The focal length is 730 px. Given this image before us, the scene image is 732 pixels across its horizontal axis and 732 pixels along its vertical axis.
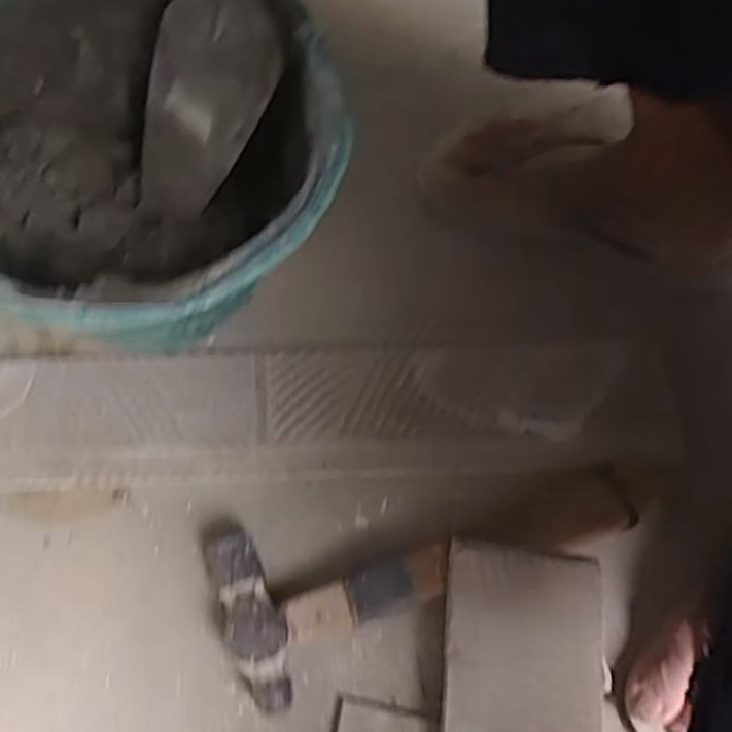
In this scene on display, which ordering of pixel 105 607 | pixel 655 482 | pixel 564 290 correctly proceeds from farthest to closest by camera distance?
pixel 564 290
pixel 655 482
pixel 105 607

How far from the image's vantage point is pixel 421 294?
574 millimetres

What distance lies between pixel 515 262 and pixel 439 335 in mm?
86

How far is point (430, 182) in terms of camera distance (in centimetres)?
60.5

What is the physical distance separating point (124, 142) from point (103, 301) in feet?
0.671

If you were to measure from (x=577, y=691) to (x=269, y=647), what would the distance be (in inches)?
7.53

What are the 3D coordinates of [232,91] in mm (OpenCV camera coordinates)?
(-84, -168, 452)

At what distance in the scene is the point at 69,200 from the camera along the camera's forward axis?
1.492 feet

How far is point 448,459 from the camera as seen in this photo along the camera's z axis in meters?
0.527

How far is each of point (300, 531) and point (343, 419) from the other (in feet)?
0.283

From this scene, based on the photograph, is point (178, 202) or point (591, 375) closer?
point (178, 202)

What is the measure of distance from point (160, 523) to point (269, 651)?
0.387 feet

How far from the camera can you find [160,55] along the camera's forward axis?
46.7 centimetres

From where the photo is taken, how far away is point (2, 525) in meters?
0.469

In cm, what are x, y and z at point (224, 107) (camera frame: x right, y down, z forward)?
(-8.9, -16.0, 45.6)

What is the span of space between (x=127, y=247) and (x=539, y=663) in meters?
0.365

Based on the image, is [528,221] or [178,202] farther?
[528,221]

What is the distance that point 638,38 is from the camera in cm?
44.3

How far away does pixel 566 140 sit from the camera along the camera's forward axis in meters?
0.615

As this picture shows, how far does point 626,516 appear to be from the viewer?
0.520 m

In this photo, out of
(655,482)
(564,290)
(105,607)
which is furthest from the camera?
(564,290)

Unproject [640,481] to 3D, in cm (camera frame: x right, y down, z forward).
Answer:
(18.4, 8.0, 52.8)
